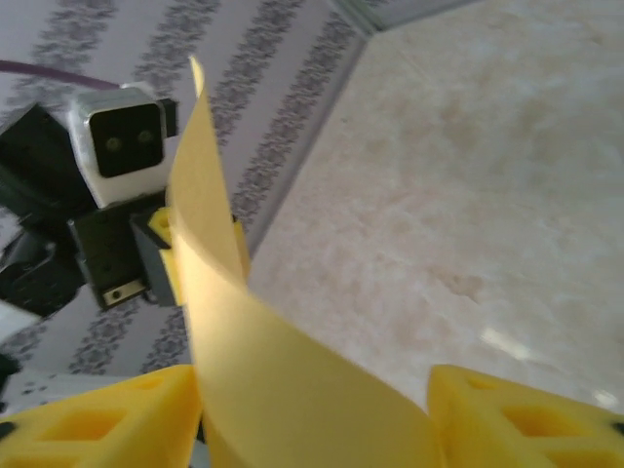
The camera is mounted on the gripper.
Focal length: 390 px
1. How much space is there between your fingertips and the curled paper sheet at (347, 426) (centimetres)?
My estimate: 2.1 centimetres.
